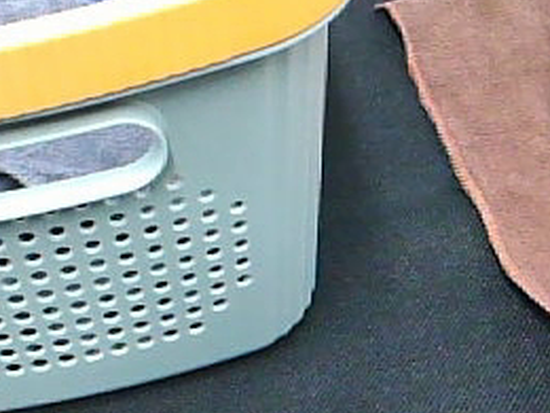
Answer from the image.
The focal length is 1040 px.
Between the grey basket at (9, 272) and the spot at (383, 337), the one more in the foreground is the grey basket at (9, 272).
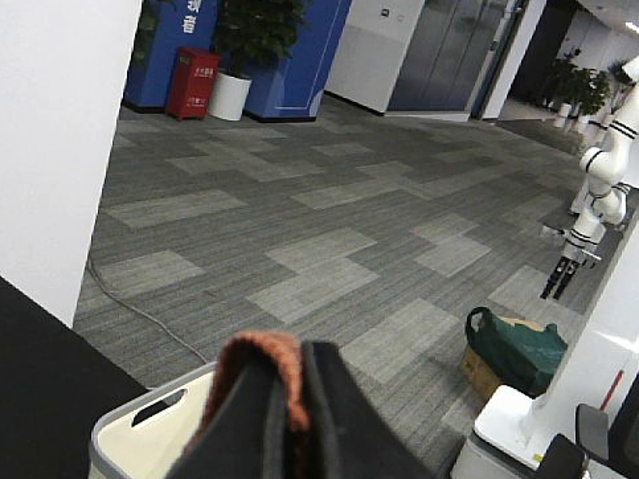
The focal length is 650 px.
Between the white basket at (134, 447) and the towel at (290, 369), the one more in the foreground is the towel.
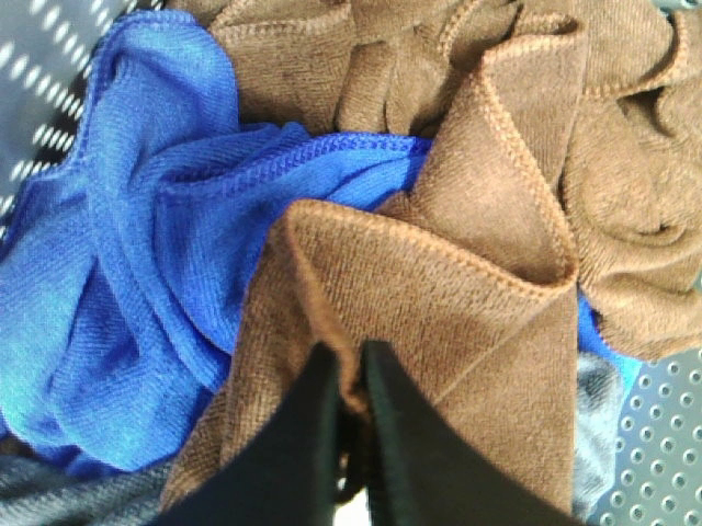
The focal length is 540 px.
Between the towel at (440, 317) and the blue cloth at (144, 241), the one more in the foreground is the blue cloth.
